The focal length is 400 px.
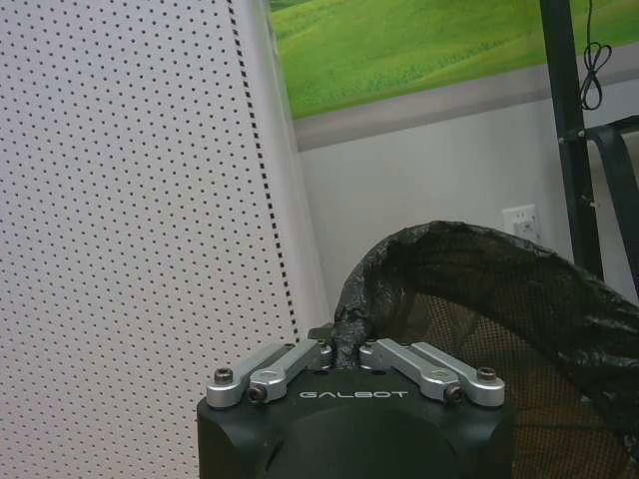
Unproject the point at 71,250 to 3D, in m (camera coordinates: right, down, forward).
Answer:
(-0.362, 0.007, 0.569)

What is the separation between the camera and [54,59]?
0.544 m

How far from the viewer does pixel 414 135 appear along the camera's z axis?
3.360 ft

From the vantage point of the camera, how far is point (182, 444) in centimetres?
58.8

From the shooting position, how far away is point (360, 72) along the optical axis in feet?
3.338

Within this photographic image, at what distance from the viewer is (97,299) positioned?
0.574 m

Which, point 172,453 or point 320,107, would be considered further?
point 320,107

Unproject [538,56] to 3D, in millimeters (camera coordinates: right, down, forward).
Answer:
(548, -477, 976)

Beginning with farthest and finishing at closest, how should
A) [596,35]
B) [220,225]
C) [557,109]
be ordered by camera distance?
[596,35], [557,109], [220,225]

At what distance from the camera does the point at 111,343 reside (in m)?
0.579

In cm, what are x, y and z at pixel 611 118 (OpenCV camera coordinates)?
(73.2, -32.2, 97.8)

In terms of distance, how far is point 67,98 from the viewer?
548 millimetres

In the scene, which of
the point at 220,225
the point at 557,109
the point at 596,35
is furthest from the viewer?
the point at 596,35

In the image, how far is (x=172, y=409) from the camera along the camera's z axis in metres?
0.583

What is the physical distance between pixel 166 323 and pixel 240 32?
16.54 inches

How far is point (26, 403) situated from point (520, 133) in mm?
1172

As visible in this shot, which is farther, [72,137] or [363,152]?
[363,152]

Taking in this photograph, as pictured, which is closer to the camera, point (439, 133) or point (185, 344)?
point (185, 344)

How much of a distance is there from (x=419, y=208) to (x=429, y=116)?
23.8 centimetres

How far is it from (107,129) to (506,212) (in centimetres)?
92.1

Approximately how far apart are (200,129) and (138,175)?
11.0 cm

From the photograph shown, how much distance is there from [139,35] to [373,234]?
2.323 ft

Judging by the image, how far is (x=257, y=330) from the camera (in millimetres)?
564
